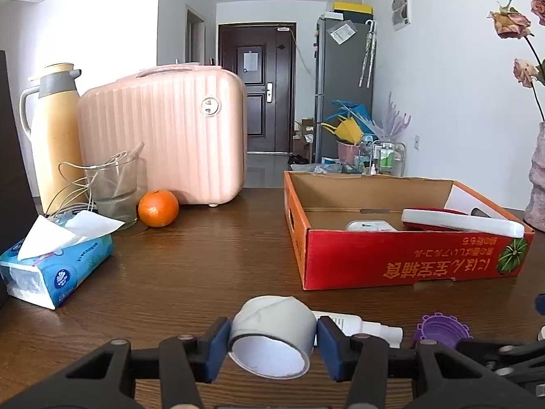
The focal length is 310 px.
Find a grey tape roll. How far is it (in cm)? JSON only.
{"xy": [272, 335], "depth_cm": 12.9}
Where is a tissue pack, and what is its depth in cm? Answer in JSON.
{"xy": [56, 257], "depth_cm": 27.1}
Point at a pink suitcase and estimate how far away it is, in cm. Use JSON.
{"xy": [166, 136], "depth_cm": 44.9}
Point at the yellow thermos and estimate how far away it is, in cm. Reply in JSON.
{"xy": [56, 136], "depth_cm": 44.8}
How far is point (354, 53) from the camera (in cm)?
245.7
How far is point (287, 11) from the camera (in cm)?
353.3
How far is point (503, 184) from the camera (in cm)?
91.0
